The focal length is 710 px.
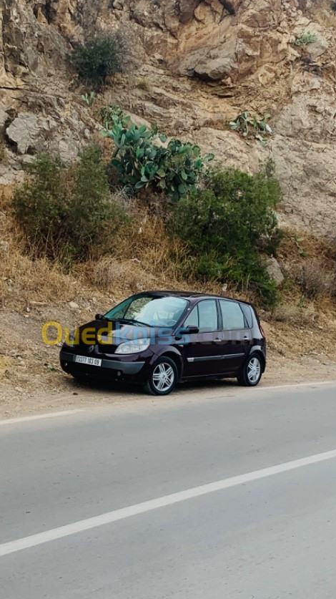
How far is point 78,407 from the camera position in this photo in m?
9.46

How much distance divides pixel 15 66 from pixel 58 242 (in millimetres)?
8638

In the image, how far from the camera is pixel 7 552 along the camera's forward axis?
446 cm

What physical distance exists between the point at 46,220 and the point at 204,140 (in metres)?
9.89

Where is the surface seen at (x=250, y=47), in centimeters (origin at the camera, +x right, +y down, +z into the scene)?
(312, -952, 2740)

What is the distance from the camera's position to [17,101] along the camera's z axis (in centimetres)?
2176

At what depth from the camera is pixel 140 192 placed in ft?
67.3

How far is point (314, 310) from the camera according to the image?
20.3 meters

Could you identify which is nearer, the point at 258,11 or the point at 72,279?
the point at 72,279

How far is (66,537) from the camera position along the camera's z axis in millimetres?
4780

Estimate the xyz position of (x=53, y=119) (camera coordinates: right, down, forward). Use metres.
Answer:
(-3.51, -5.48, 21.81)

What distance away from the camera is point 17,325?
13.5 meters

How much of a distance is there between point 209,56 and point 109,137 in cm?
870

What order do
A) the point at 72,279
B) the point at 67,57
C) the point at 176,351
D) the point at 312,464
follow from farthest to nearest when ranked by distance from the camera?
the point at 67,57 → the point at 72,279 → the point at 176,351 → the point at 312,464

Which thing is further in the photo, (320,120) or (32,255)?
(320,120)

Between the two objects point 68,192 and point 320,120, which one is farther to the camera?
point 320,120

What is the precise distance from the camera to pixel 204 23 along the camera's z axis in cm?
2813

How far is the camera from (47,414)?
29.0 ft

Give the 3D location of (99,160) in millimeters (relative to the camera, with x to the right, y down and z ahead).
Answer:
(-1830, -3705, 19079)

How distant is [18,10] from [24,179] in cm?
765

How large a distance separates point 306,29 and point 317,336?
15558 mm

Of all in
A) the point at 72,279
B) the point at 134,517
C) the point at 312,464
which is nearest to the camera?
the point at 134,517

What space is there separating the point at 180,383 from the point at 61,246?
620 cm
